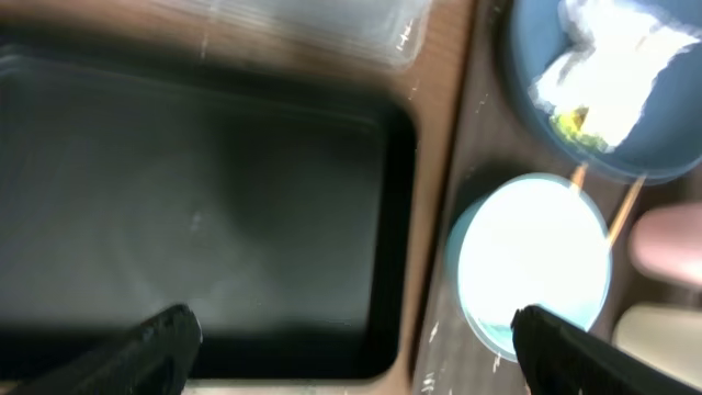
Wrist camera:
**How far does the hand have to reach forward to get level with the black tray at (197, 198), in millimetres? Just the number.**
137

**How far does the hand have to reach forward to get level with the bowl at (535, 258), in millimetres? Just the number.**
168

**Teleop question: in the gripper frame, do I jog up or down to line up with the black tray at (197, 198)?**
down

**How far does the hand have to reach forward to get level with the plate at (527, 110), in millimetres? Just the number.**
200

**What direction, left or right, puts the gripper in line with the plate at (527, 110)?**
right

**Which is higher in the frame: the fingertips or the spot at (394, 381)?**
the fingertips

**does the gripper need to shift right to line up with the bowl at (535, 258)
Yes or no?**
yes

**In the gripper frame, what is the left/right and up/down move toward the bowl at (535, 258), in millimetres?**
right: 149; down: 99

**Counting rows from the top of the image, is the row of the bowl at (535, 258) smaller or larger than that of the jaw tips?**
smaller

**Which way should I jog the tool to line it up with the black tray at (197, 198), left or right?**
left

